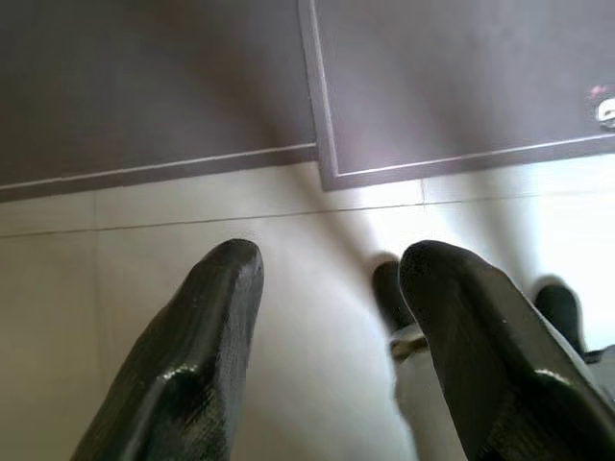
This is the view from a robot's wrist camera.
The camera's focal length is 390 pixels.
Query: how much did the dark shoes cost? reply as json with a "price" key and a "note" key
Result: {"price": null, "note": "can't tell the price from a photo"}
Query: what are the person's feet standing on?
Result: the feet are standing on the pale tiled floor.
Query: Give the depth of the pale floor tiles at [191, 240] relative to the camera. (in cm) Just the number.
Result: 69.1
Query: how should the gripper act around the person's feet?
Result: keep clear and move slowly
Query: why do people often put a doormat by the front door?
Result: it lets people wipe dirt and water off their shoes before coming inside.
